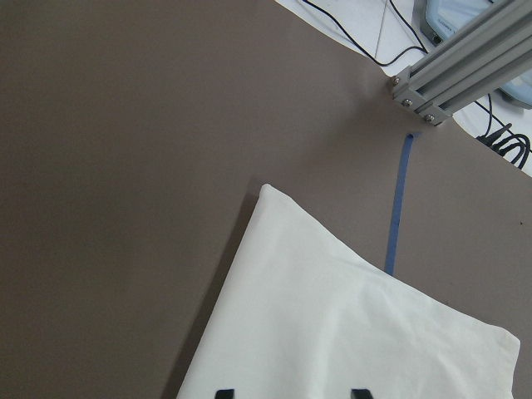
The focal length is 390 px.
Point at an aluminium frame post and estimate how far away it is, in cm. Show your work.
Pixel: (450, 74)
Edge pixels: (453, 34), (488, 92)
Size in the image = sqrt((488 - 453)**2 + (92 - 34)**2) = 68 px
Actual size ~ 6.6 cm
Depth = focal length * actual size / size in the image = 390 * 6.6 / 68 = 37.9 cm
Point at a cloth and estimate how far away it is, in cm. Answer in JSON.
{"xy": [349, 324], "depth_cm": 30.7}
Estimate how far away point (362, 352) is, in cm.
30.5
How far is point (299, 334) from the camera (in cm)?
28.5
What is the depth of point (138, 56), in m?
0.296
